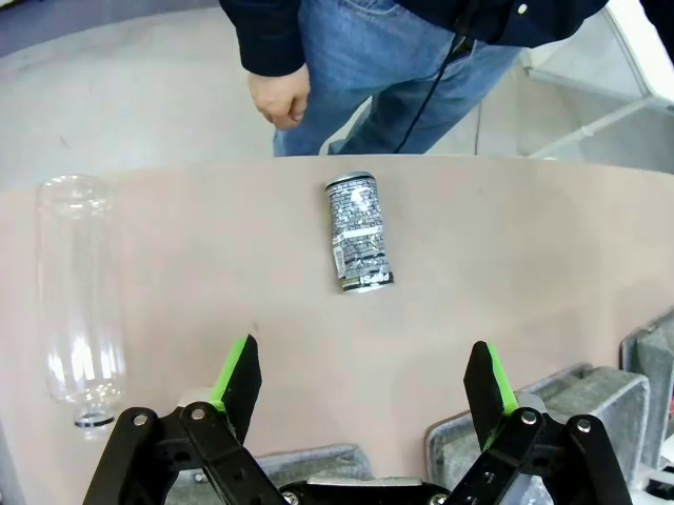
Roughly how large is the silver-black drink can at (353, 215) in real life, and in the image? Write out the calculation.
Actual size ≈ 11.0 cm
Edges: (346, 174), (368, 289)
Size in the image = √((368 - 346)² + (289 - 174)²) = 117 px
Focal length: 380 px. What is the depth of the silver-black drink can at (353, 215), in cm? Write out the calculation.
Depth = focal length · actual size / size in the image = 380 · 11.0 / 117 = 35.7 cm
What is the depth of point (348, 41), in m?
0.422
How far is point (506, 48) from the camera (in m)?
0.431
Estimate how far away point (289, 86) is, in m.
0.460
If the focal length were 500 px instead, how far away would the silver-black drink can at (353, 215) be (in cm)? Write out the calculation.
Depth = focal length · actual size / size in the image = 500 · 11.0 / 117 = 47.0 cm
